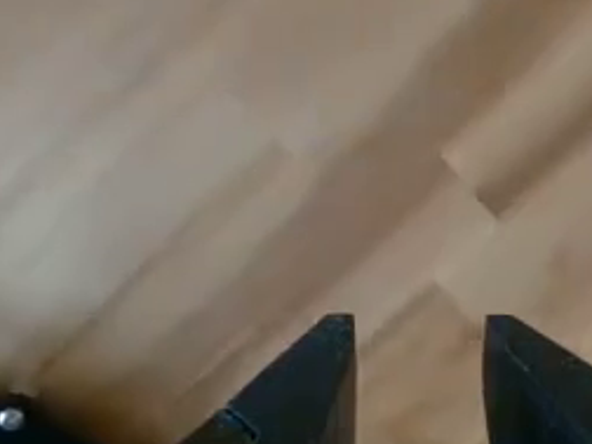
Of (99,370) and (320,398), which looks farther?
(99,370)

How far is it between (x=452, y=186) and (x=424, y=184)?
0.043ft

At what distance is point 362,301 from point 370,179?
0.193 ft

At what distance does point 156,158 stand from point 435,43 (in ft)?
0.41

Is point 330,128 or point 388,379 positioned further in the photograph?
point 388,379

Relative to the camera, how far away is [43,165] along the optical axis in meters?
0.32

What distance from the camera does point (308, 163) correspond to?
1.073 ft

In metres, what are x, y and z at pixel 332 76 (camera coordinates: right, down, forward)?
(0.016, -0.060, 0.316)

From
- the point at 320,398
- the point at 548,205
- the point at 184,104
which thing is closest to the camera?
the point at 320,398

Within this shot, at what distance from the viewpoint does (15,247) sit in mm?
326

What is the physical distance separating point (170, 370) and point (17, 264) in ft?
0.27

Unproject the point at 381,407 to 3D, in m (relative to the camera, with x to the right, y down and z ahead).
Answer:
(0.043, 0.091, 0.372)

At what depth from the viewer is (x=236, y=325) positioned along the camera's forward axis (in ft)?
1.15

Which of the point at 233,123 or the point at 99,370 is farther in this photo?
the point at 99,370

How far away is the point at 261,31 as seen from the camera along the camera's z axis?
0.31 m

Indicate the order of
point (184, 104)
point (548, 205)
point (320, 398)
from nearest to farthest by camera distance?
1. point (320, 398)
2. point (184, 104)
3. point (548, 205)

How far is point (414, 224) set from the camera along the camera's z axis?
341 mm

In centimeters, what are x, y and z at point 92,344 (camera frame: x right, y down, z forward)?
(-8.9, 5.4, 34.5)

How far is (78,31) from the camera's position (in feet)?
0.98

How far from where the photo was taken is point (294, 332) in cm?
35.3

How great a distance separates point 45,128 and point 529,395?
0.876 feet

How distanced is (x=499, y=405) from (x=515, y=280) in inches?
10.74

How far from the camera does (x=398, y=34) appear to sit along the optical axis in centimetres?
31.2
